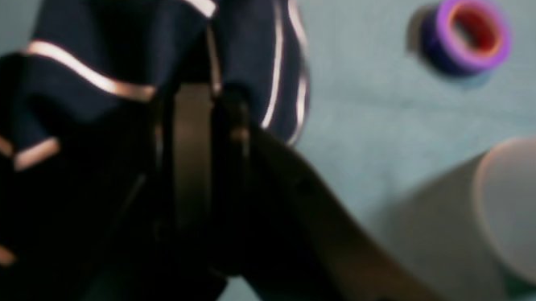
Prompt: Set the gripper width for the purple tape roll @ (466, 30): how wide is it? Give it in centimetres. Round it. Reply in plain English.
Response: Somewhere near 5 cm.

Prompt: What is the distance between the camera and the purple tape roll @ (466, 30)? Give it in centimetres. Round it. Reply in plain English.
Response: Roughly 28 cm from the viewpoint.

